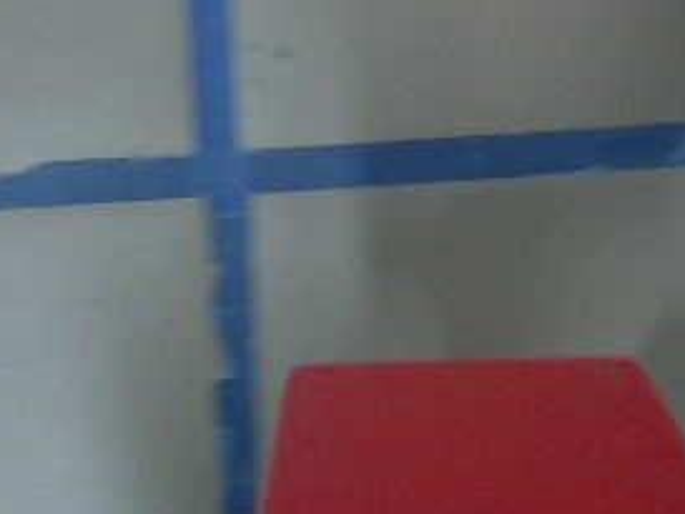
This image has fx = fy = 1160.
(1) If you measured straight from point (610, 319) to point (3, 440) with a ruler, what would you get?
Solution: 140 mm.
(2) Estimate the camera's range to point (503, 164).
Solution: 256 mm.
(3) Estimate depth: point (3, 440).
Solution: 269 mm.
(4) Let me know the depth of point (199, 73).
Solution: 253 mm.
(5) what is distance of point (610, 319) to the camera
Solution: 263 mm.
